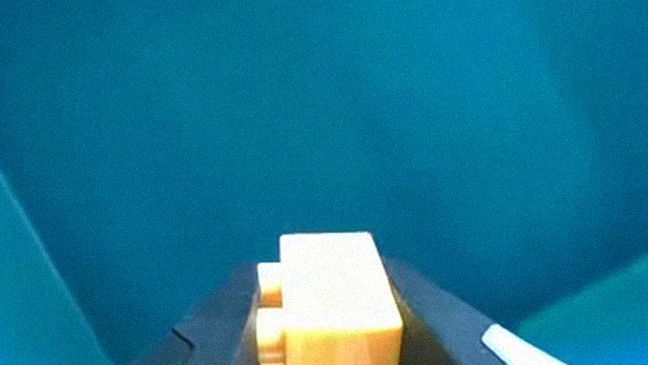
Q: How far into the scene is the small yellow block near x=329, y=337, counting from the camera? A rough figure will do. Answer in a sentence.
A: In this image, the depth of the small yellow block near x=329, y=337 is roughly 8 centimeters.
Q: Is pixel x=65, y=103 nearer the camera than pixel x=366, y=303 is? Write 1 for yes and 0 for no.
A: 0
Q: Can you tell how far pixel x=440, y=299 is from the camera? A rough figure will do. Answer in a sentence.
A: The image puts pixel x=440, y=299 at a depth of 9 centimeters.
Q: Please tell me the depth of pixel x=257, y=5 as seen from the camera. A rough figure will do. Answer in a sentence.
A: Measured from the camera, pixel x=257, y=5 is 16 centimeters away.
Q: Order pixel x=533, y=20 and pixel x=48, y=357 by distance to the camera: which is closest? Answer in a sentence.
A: The nearer to the camera, of pixel x=533, y=20 and pixel x=48, y=357, is pixel x=48, y=357.
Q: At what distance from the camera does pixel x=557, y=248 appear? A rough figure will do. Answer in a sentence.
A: Pixel x=557, y=248 is at a depth of 17 centimeters.
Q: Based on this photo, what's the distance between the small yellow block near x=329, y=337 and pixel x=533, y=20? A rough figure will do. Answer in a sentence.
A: Pixel x=533, y=20 lies at a distance from the small yellow block near x=329, y=337 of about 13 centimeters.
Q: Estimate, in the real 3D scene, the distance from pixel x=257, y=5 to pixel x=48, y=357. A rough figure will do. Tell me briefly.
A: Straight-line distance, pixel x=257, y=5 to pixel x=48, y=357: 12 centimeters.
